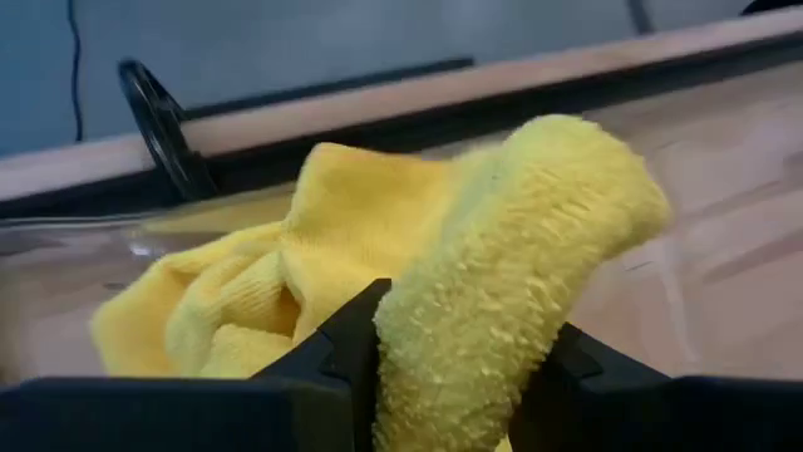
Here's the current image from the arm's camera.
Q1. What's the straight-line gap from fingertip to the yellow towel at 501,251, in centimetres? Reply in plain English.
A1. Measured from the fingertips, the yellow towel at 501,251 is 4.4 centimetres away.

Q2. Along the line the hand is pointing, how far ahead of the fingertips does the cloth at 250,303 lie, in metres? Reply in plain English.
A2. Counting only the direction the gripper points, the cloth at 250,303 is ahead of the jaw tips by 0.013 metres.

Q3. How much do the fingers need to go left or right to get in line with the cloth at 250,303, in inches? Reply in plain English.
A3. The left-right offset of the cloth at 250,303 with respect to the end effector is 2.3 inches left.

